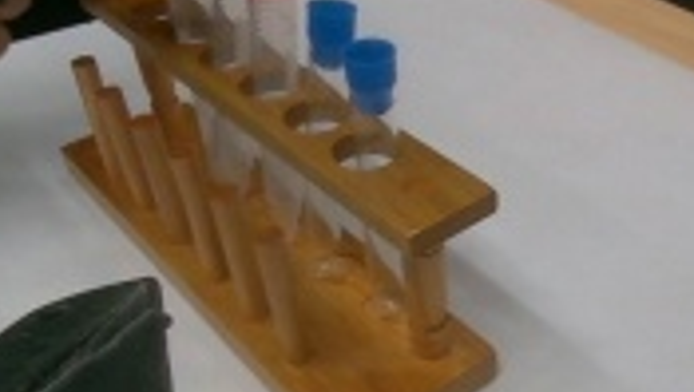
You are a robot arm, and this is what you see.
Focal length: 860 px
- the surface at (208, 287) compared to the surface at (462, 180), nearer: the surface at (462, 180)
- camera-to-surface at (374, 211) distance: 26.4cm
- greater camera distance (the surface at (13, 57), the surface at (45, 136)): the surface at (13, 57)
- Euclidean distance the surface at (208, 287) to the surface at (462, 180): 12.8cm
